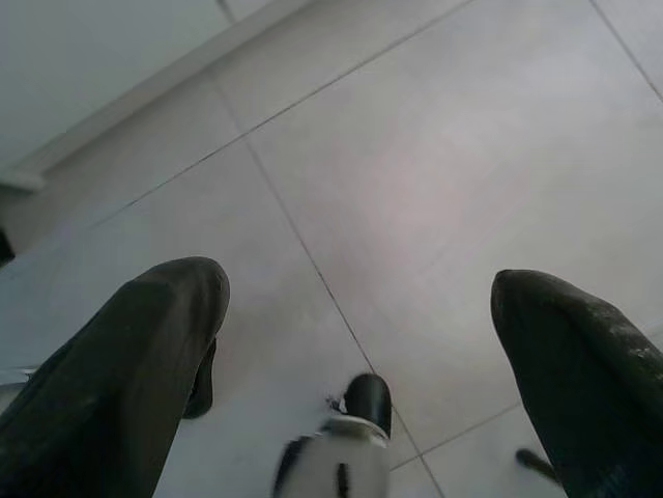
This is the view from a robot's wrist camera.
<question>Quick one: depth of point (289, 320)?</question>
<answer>roughly 0.649 m</answer>
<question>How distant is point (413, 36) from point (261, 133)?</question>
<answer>roughly 0.282 m</answer>
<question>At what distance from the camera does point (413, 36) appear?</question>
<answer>roughly 0.652 m</answer>
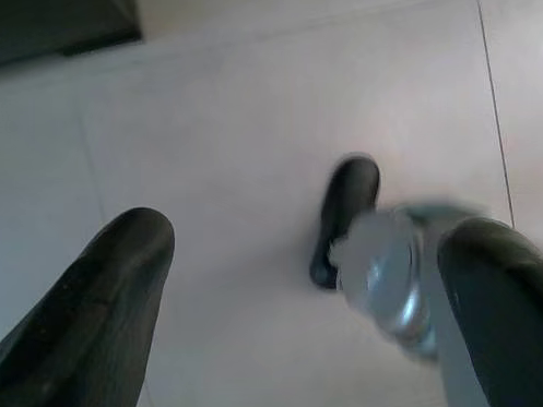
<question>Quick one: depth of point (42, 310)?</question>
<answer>roughly 0.064 m</answer>
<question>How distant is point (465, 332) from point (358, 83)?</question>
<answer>roughly 0.540 m</answer>
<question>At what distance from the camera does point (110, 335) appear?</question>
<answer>roughly 0.066 m</answer>
